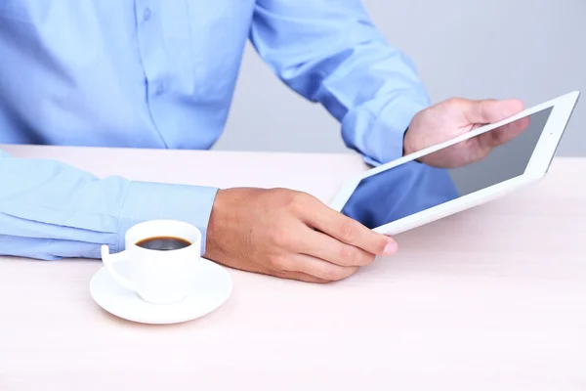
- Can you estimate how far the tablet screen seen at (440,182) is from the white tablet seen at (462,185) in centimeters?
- 8.8 centimetres
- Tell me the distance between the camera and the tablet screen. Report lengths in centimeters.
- 128.9 centimetres
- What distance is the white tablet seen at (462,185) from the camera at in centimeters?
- 120.1 centimetres
